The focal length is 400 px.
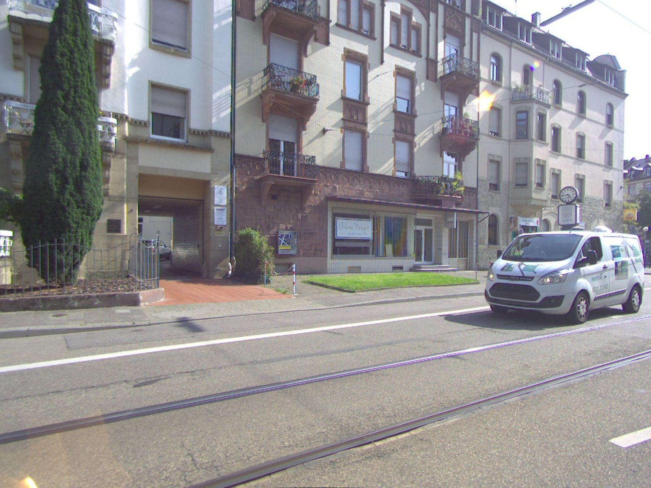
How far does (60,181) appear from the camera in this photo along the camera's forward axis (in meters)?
9.08

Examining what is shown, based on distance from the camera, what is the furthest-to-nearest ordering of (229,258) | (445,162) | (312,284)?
(445,162) > (229,258) > (312,284)

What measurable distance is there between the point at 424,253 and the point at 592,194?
2018 centimetres

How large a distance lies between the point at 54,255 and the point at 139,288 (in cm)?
197

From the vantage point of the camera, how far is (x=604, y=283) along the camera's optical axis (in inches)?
365

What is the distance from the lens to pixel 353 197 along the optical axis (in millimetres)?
19408

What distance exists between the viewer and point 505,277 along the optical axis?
9395 millimetres

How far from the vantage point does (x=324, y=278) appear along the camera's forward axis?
1486 cm

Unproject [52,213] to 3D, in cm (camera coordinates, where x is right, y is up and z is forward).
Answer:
(-613, 66, 894)

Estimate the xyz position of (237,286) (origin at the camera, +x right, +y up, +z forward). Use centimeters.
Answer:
(-293, -134, 1323)

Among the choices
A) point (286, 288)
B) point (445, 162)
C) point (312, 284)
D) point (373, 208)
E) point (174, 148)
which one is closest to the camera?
point (286, 288)

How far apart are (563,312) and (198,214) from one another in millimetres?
13670

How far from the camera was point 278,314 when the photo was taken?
9066mm

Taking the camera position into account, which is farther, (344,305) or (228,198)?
(228,198)

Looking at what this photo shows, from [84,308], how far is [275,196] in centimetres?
1055

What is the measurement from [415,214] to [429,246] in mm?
2264

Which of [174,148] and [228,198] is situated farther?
[228,198]

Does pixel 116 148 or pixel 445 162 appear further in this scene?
pixel 445 162

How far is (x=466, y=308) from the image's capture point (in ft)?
33.3

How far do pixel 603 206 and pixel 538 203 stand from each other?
1216cm

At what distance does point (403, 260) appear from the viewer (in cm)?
2255

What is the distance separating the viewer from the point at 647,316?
9226mm

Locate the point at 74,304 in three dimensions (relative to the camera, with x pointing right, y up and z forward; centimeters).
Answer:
(-558, -130, 882)
